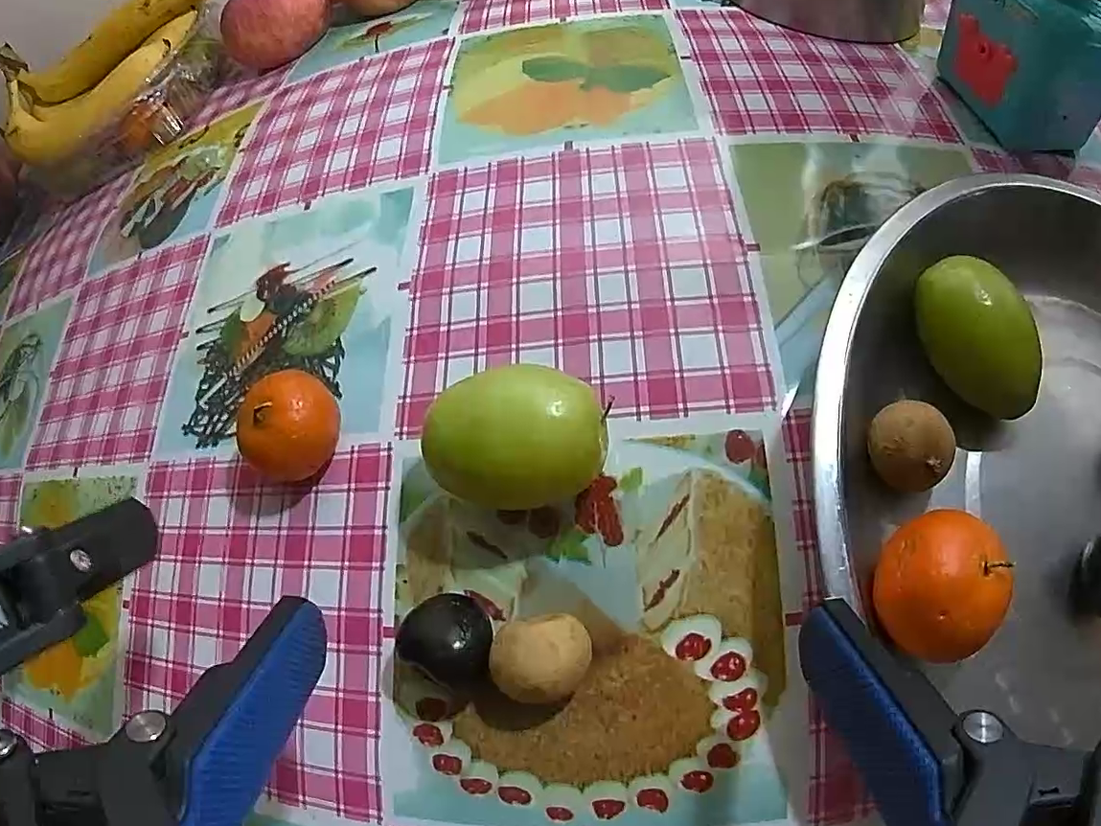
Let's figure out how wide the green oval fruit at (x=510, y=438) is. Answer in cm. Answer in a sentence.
The width of the green oval fruit at (x=510, y=438) is 4.9 cm.
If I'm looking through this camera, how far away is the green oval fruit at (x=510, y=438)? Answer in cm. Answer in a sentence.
The green oval fruit at (x=510, y=438) has a depth from the camera of 14.5 cm.
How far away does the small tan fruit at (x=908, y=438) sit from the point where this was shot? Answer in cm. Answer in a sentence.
The small tan fruit at (x=908, y=438) is at a depth of 13.9 cm.
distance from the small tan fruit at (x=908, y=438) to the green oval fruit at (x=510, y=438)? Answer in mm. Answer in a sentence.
The green oval fruit at (x=510, y=438) lies at a distance from the small tan fruit at (x=908, y=438) of about 107 mm.
